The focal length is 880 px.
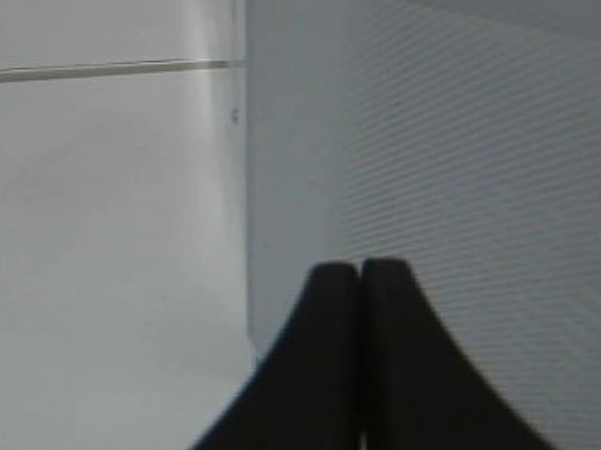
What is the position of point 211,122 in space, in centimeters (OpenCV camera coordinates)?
(-5.0, -5.9, 50.2)

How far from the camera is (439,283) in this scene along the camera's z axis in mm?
230

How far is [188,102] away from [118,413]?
0.711ft

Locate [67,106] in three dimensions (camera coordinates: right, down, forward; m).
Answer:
(-0.134, -0.069, 0.515)

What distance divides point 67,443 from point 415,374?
0.915 ft

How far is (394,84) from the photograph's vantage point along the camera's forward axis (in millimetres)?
204

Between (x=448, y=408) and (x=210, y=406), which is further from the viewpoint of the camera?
(x=210, y=406)

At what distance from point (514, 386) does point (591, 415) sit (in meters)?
0.023

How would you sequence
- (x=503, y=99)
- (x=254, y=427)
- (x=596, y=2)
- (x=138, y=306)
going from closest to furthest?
(x=254, y=427) → (x=596, y=2) → (x=503, y=99) → (x=138, y=306)

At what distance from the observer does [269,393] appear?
0.287 feet

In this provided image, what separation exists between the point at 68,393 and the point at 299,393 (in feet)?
0.960

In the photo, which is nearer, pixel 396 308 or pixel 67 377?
pixel 396 308

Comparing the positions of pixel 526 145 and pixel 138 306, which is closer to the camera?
pixel 526 145

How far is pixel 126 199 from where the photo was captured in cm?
45.1

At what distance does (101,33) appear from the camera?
57.6 centimetres

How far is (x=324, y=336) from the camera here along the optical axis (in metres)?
0.098

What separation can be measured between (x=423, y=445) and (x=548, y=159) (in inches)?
4.55

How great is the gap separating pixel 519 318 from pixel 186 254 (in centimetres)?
23.4

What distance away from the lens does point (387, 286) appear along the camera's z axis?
0.112 meters

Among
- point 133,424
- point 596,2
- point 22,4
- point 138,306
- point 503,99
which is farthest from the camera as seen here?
point 22,4

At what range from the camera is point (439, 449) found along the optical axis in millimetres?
76

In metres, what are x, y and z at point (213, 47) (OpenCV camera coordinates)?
(-0.056, -0.114, 0.563)

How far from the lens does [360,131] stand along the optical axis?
22.3cm
